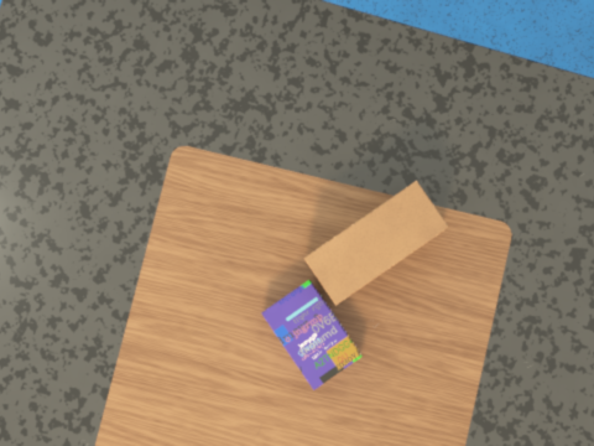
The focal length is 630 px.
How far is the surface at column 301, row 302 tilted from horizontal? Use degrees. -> 0
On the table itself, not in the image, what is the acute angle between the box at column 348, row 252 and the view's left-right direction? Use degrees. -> 34
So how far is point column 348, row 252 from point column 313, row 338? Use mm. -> 81
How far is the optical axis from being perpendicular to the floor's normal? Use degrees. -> 85
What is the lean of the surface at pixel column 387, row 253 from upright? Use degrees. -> 90
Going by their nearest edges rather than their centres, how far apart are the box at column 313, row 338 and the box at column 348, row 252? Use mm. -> 7
